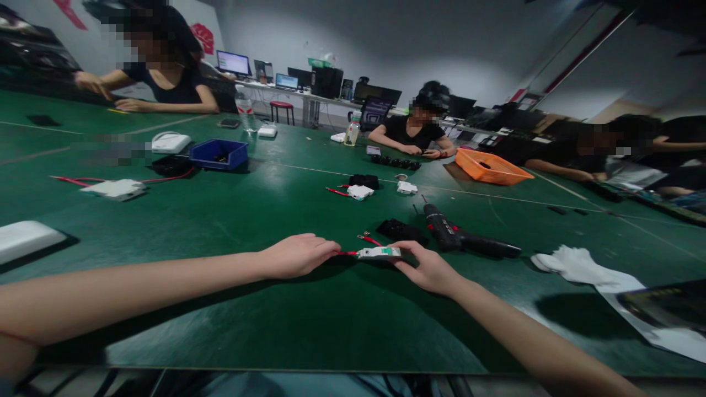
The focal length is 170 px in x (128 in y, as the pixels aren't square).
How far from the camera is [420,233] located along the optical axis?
16.28 inches

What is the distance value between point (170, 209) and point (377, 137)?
3.411 ft

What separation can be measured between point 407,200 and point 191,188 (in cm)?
60.9

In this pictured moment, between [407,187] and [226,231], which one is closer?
[226,231]

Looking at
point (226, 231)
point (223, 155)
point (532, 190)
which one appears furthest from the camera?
point (532, 190)

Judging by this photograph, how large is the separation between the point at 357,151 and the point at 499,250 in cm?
75.5

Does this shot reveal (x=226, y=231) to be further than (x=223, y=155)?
No

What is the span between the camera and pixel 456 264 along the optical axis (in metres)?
0.384

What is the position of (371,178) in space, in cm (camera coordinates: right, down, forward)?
(7.5, -10.4, 59.4)

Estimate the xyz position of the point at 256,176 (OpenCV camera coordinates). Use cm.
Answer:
(-29.6, -10.4, 54.0)

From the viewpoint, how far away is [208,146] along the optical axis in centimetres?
54.8

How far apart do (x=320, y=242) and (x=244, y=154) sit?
1.675 feet

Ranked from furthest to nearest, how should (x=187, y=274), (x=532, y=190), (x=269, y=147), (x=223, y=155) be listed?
(x=532, y=190), (x=269, y=147), (x=223, y=155), (x=187, y=274)

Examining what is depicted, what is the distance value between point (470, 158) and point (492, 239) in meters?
0.708

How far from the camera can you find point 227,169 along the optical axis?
506 mm

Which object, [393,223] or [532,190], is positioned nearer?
[393,223]

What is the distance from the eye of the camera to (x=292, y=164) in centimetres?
64.6

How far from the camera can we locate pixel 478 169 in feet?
2.709

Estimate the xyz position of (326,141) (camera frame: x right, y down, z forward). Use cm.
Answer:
(-12.5, -42.8, 92.7)

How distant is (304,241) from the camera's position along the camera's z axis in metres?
0.286

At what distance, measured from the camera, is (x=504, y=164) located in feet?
3.110

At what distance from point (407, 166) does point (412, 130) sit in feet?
1.906

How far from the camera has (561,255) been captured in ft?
1.422
